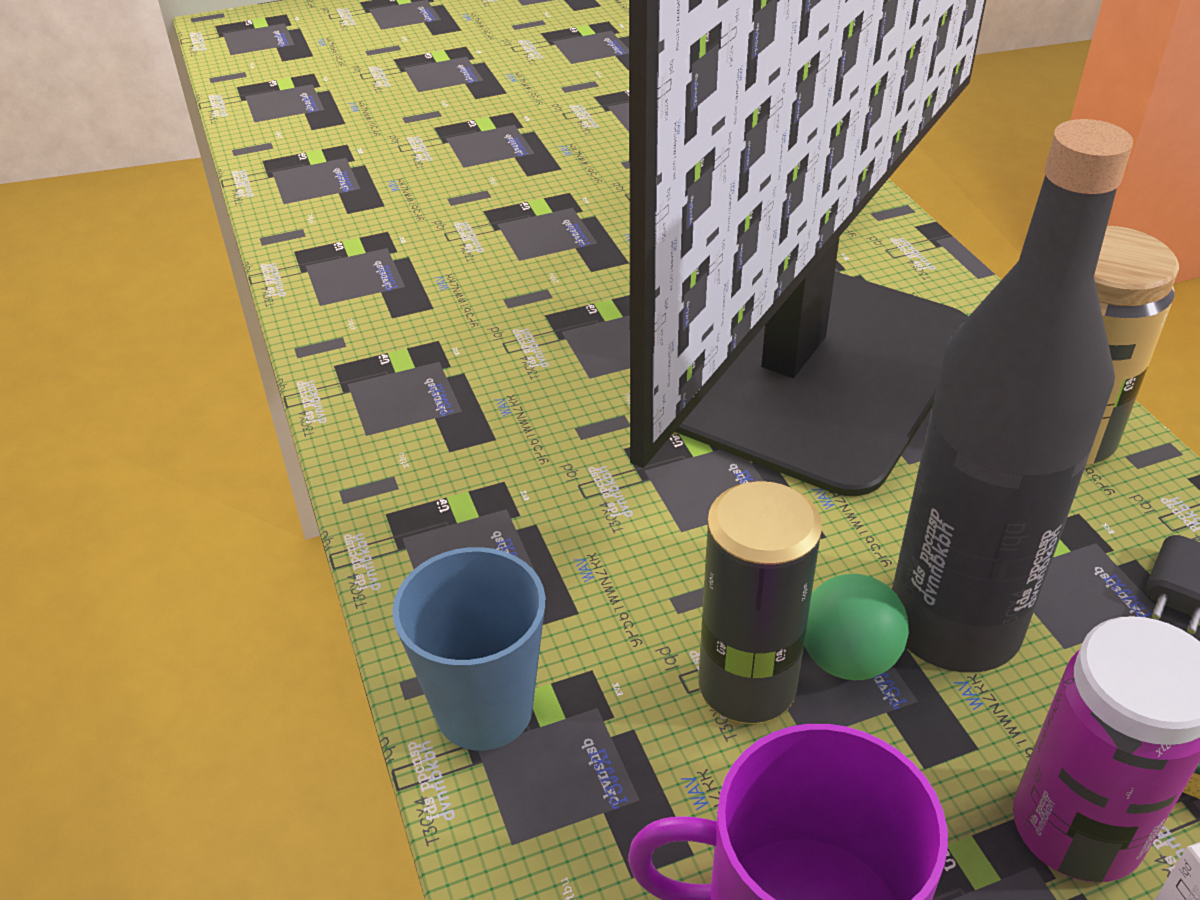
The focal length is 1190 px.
Depth reading at the charger at (1177,579)? Roughly is fine.
=> Looks like 27 inches.
What distance separates the bottle at (1014,421) from the camera? Roughly is fine.
=> 21 inches or so.
Estimate how far the ball at (855,627) lies from the surface at (809,814) in the physical scene. Roughly is fine.
=> Approximately 4 inches.
Compared to the surface at (1121,349), how much farther from the lens is the surface at (909,371)? Roughly is fine.
=> The gap is 5 inches.
Please report the distance between the lens and the ball at (855,627). Roughly is fine.
=> About 24 inches.
